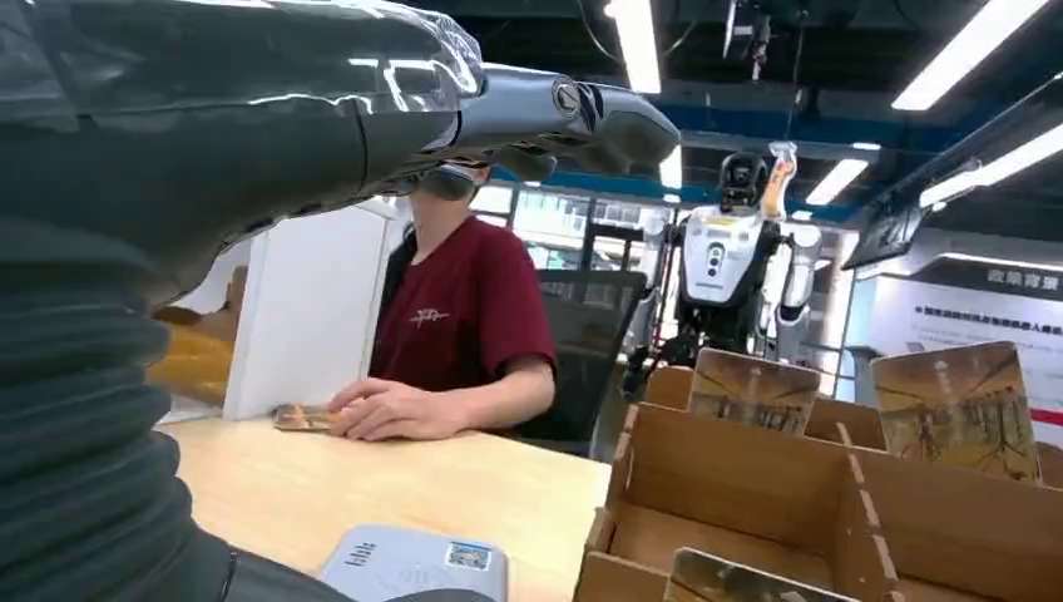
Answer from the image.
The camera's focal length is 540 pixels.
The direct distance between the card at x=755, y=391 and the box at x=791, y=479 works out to 1.6 inches.
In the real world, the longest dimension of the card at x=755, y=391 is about 2.1 inches.
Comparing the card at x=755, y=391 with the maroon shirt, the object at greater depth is the maroon shirt.
